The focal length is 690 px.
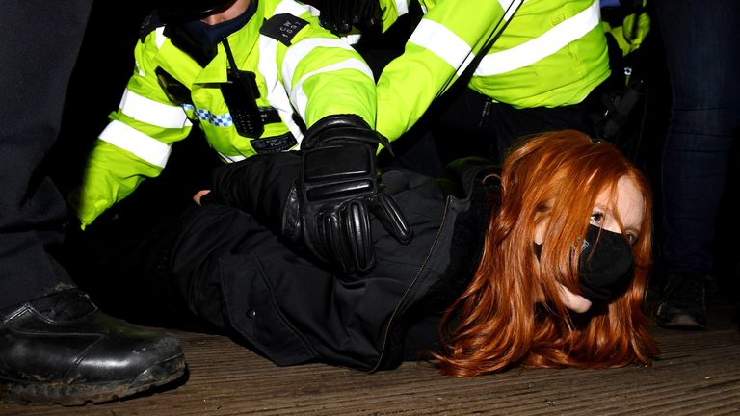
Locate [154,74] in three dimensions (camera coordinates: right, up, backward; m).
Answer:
(-0.56, 0.35, -1.78)

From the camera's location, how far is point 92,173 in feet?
5.74

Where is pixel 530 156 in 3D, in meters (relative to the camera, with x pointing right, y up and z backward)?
(0.33, 0.10, -1.39)

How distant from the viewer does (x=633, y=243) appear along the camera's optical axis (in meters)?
1.36

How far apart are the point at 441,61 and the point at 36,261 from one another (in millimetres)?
907

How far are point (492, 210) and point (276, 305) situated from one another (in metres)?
0.46

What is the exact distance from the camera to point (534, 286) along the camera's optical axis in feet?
4.26

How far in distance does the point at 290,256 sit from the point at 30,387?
0.52m

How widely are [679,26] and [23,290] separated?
60.7 inches

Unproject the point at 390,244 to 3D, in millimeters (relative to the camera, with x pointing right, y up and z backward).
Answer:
(36, -63, -1207)

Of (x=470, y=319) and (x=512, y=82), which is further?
(x=512, y=82)

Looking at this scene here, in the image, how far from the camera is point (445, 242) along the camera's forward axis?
1.20 metres

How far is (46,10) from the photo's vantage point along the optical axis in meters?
0.97

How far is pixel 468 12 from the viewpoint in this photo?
4.98 feet

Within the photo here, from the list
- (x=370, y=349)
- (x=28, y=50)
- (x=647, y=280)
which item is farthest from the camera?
(x=647, y=280)

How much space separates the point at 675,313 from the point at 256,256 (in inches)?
42.2

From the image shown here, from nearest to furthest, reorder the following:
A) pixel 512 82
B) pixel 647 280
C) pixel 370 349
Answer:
pixel 370 349
pixel 647 280
pixel 512 82

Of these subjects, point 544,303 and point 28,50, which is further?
point 544,303

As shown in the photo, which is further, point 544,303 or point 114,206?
point 114,206

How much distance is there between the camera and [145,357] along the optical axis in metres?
1.00

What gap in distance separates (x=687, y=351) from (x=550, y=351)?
0.38 metres

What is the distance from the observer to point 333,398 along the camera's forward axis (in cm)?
112

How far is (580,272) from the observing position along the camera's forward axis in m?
1.24
